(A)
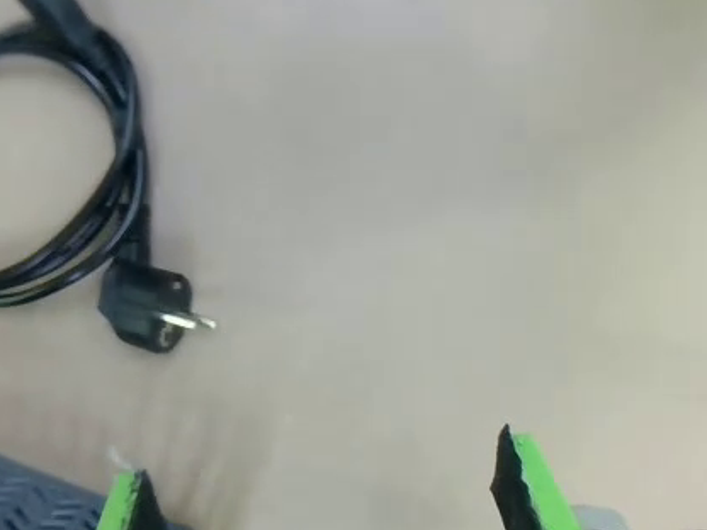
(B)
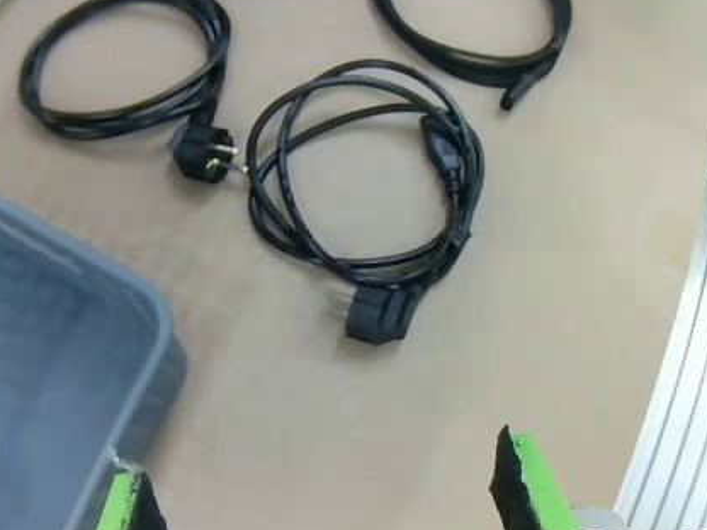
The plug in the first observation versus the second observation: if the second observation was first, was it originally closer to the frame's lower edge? No
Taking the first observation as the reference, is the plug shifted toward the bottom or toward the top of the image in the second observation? Toward the top
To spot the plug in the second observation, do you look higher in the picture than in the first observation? Yes
